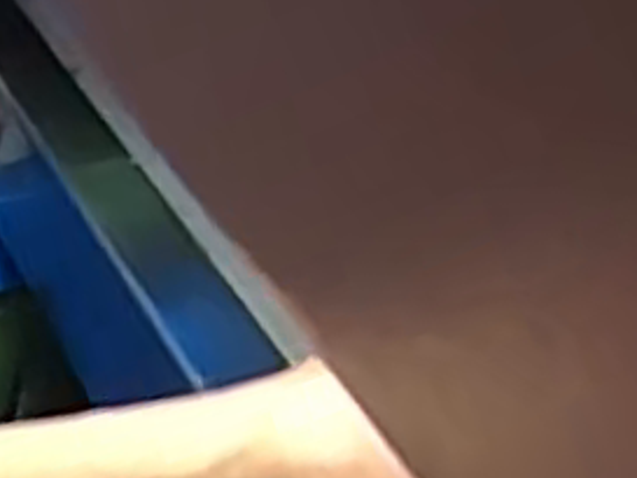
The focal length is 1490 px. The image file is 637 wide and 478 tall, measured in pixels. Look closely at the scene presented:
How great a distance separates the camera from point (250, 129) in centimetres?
83.5

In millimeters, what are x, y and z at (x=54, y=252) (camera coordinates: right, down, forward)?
(-138, 7, 768)

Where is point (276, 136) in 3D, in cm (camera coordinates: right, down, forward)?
(-2.4, -5.8, 83.9)

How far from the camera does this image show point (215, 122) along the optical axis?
32.32 inches

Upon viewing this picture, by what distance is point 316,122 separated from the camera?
33.23 inches

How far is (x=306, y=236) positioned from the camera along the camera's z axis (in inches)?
33.77

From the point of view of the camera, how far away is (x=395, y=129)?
0.84 metres

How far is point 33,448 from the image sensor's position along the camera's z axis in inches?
15.94

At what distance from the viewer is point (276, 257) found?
85.8 cm

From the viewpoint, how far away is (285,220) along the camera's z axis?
2.826ft

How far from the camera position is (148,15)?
0.77m
